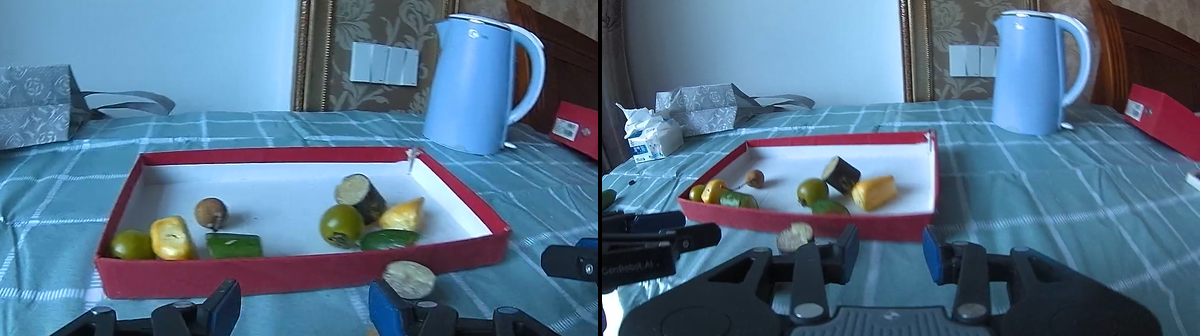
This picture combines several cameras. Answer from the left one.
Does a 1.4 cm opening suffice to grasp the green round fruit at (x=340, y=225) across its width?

No.

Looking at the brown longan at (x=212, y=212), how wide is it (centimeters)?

2.8

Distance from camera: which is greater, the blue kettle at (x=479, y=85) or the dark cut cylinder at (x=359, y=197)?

blue kettle

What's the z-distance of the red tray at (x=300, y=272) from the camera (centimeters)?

23.2

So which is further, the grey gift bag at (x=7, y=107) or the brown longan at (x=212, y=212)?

grey gift bag

